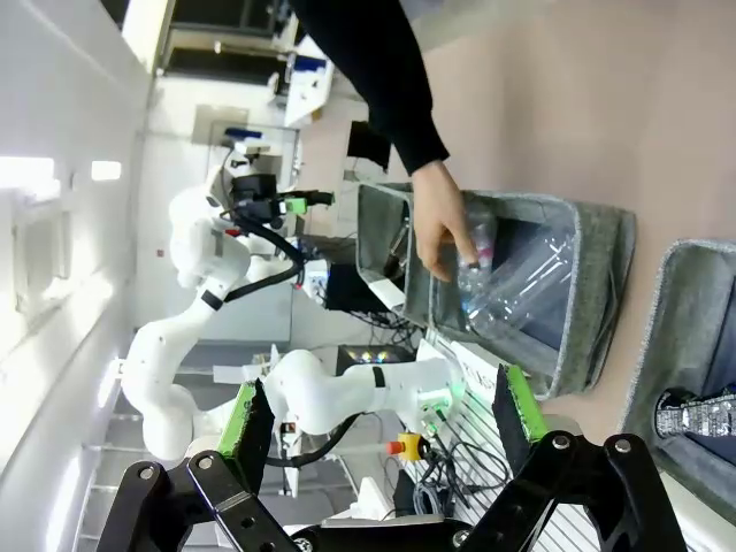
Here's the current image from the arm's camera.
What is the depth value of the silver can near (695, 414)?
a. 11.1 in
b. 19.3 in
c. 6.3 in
a
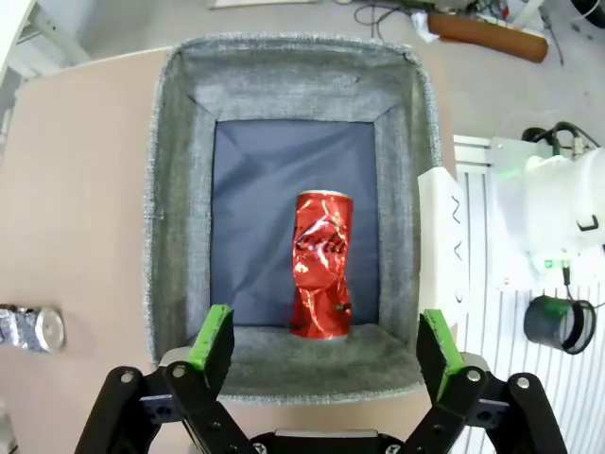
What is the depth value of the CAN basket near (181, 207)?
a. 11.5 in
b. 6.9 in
a
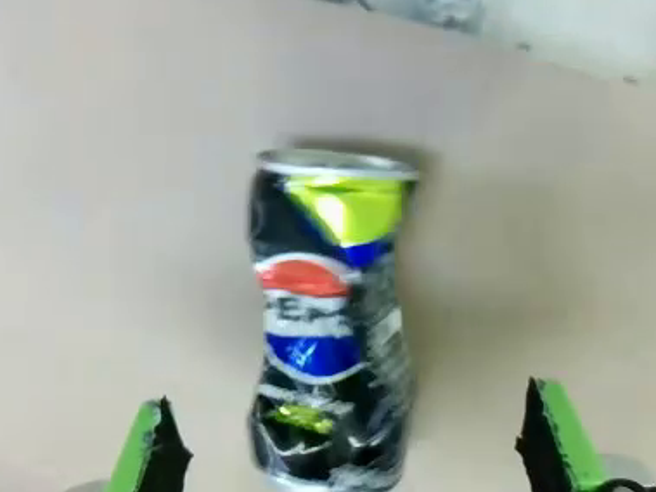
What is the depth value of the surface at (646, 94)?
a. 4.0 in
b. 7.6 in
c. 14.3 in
b
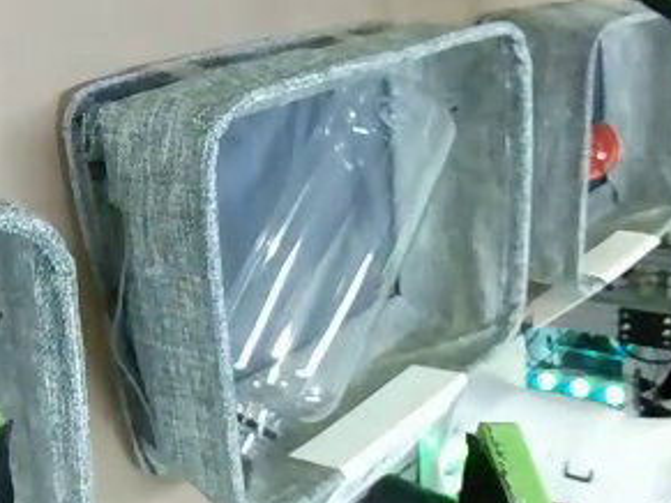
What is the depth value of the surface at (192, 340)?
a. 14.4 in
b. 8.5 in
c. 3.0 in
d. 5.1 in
a
